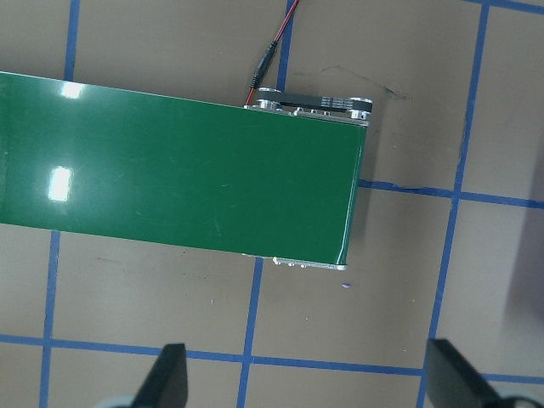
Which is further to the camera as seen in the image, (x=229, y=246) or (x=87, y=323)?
(x=87, y=323)

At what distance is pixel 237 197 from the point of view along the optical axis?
0.41 metres

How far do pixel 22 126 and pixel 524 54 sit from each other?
1.900 feet

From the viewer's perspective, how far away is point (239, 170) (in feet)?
1.33

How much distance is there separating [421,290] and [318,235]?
186 mm

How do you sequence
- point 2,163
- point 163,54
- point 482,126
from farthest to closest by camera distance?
point 482,126
point 163,54
point 2,163

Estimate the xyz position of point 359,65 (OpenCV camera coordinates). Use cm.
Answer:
(10.0, -16.6, 47.2)

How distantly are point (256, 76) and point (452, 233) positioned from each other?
1.032 ft

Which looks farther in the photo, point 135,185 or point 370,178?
point 370,178

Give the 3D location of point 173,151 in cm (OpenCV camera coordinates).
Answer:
(-10.3, -5.3, 40.0)

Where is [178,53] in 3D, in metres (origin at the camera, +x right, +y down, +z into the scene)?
(-0.113, -0.173, 0.454)

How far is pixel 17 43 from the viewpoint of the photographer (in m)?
0.44

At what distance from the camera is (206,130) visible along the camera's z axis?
0.40 meters

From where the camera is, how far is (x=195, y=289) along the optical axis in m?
0.48

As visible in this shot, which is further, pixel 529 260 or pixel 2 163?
pixel 529 260

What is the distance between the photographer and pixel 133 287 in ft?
1.57

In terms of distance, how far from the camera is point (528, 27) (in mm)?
483

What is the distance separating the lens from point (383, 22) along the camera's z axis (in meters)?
0.47

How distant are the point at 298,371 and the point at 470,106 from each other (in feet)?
1.31

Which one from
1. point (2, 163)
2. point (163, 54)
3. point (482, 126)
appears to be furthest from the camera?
point (482, 126)

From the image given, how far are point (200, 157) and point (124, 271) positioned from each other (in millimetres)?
183

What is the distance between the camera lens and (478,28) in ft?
1.57

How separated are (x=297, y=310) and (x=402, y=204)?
0.618ft
